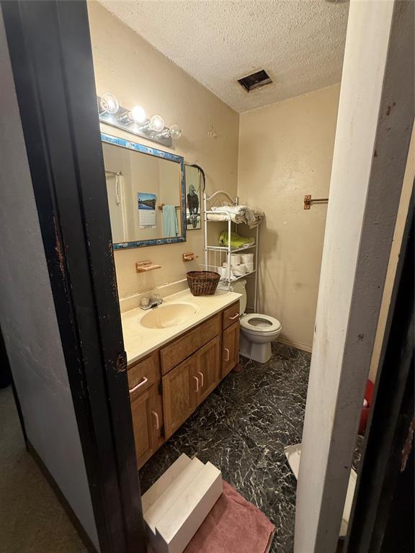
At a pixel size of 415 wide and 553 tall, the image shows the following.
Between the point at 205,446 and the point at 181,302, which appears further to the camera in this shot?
the point at 181,302

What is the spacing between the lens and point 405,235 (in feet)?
1.07

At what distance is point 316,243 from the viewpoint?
6.90ft

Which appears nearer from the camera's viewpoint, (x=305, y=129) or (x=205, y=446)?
(x=205, y=446)

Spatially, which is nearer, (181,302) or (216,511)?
(216,511)

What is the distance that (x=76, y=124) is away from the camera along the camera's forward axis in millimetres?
472

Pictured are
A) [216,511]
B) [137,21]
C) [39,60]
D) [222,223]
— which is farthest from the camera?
[222,223]

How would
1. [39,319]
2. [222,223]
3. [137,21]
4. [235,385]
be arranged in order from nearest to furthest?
1. [39,319]
2. [137,21]
3. [235,385]
4. [222,223]

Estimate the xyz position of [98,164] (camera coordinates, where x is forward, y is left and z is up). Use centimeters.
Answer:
(52, 26, 27)

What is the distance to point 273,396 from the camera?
68.6 inches

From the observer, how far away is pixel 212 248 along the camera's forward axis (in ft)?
6.85

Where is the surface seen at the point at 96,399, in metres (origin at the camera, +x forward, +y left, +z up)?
(0.61, 0.31, -0.35)

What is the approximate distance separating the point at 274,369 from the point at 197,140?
7.13 feet

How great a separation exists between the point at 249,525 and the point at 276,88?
2.91 m

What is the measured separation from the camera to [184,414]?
1394mm

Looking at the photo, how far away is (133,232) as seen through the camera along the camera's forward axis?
1.49m

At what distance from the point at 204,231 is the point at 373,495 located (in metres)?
1.91

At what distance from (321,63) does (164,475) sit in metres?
2.77

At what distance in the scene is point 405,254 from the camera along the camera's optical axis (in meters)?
0.33

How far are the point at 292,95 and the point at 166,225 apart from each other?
1.66 m

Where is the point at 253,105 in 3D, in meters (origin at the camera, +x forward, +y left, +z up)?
(2.12, -0.45, 1.66)

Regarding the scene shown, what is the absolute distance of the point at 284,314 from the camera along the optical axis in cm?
242

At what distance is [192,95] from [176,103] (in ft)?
0.68
